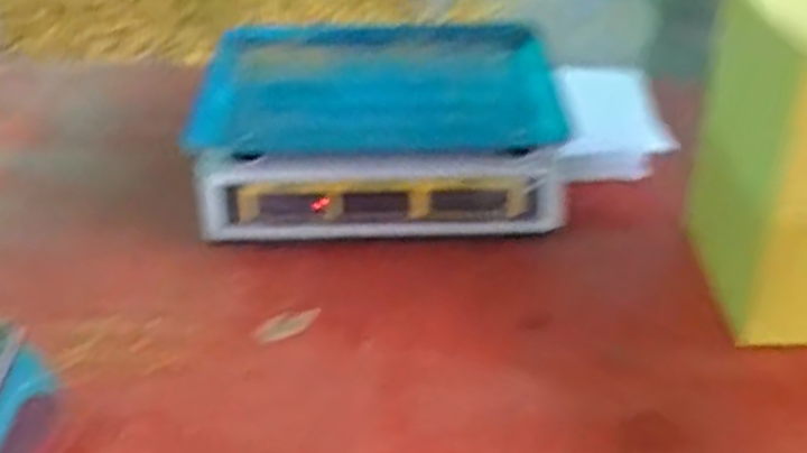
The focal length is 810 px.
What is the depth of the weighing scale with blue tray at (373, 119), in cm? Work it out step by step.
Edges: (178, 138), (571, 128)
Physical size ~ 38.3 cm
Apparent size = sqrt((571 - 178)**2 + (138 - 128)**2) = 393 px
Distance from the camera = focal length * physical size / apparent size = 810 * 38.3 / 393 = 78.9 cm
